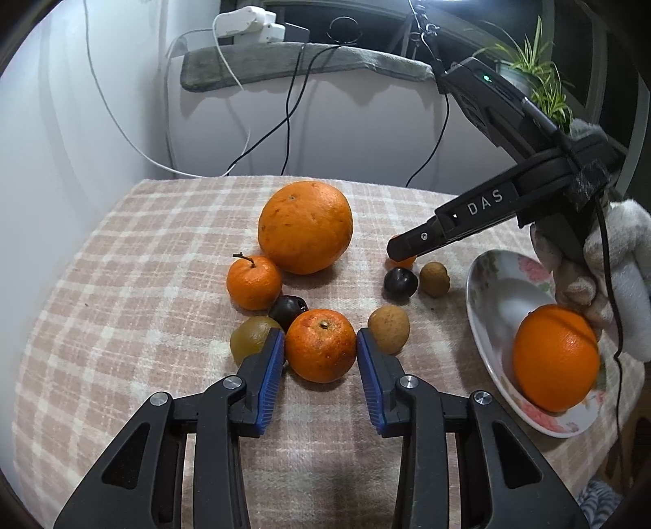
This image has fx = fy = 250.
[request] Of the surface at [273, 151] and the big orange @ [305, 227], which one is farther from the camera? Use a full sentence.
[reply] Of the big orange @ [305, 227] and the surface at [273, 151], the more distant from the viewpoint is the surface at [273, 151].
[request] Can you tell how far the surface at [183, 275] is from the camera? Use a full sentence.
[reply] The range from the camera to the surface at [183, 275] is 18 cm.
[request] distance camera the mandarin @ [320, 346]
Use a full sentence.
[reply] In this image, the depth of the mandarin @ [320, 346] is roughly 11 cm.
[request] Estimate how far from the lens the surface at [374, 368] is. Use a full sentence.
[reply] The range from the camera to the surface at [374, 368] is 9 cm.
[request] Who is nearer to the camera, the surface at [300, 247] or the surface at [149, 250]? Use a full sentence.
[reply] When the surface at [300, 247] and the surface at [149, 250] are compared by distance to the camera, the closer is the surface at [300, 247].
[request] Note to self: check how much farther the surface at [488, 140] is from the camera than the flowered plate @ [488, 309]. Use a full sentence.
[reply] The distance from the camera to the surface at [488, 140] minus the distance to the flowered plate @ [488, 309] comes out to 23 cm.
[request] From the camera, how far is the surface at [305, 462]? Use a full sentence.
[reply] The surface at [305, 462] appears at a camera distance of 10 cm.
